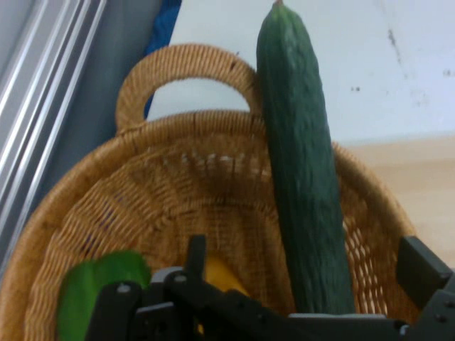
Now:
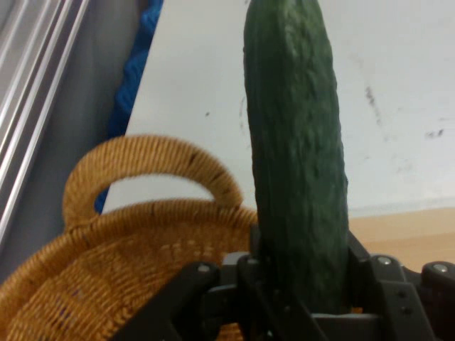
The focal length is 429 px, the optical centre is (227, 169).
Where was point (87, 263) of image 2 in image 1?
[133, 171]
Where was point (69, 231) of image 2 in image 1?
[121, 134]
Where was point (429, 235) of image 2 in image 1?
[443, 158]
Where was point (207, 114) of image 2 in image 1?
[237, 52]
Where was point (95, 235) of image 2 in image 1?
[143, 140]
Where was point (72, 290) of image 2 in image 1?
[118, 196]
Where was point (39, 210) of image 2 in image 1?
[73, 153]
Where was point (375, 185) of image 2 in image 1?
[393, 118]
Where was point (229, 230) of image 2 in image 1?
[261, 141]
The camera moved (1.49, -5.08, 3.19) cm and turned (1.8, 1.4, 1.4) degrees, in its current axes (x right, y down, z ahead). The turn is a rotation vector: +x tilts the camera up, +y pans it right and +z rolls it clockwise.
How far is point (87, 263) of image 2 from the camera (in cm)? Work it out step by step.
Match in image 1: (133, 171)
Lens distortion: small
With the camera's turn undone = (133, 171) rotated by (-1.8, -1.4, -1.4) degrees = (122, 187)
Disparity in y = 187 - 263 = -76 px
Pixels from centre = 187 - 169 = 18 px
Depth = (focal length × move down - pixels from centre × move ahead) / disparity = (429 × (-5.08) - 18 × 3.19) / (-76) = (-2179.32 - 57.42) / (-76) = -2236.74 / (-76) = 29.4 cm
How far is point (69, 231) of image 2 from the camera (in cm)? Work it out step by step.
Match in image 1: (121, 134)
Lens distortion: small
With the camera's turn undone = (121, 134) rotated by (-1.8, -1.4, -1.4) degrees = (109, 150)
Disparity in y = 150 - 231 = -81 px
Pixels from centre = 150 - 169 = -19 px
Depth = (focal length × move down - pixels from centre × move ahead) / disparity = (429 × (-5.08) - (-19) × 3.19) / (-81) = (-2179.32 - (-60.61)) / (-81) = -2118.71 / (-81) = 26.2 cm
